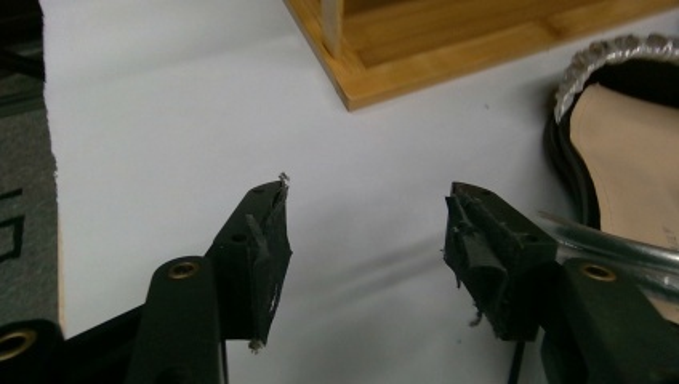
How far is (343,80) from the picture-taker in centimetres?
20.8

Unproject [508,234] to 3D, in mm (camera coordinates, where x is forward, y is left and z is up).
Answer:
(77, -37, -9)

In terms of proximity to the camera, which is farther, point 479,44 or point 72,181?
point 479,44

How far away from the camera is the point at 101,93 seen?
0.212 m

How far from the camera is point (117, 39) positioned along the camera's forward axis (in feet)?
0.775

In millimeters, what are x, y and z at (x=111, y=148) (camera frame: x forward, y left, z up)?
(192, 127, 25)

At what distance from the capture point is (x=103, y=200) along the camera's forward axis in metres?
0.176

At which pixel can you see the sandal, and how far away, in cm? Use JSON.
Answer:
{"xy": [625, 160], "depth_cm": 17.1}

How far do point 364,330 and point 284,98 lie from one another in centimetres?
13.9

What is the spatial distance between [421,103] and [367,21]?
8.0cm

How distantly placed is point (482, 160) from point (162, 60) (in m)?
0.210

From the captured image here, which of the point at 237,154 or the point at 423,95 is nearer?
the point at 237,154

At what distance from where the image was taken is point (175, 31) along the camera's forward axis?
9.49 inches

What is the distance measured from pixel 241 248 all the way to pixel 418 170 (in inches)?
5.22

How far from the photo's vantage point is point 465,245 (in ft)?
0.283

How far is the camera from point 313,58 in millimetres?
228

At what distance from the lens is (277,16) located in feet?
0.816

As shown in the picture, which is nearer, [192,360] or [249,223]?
[192,360]
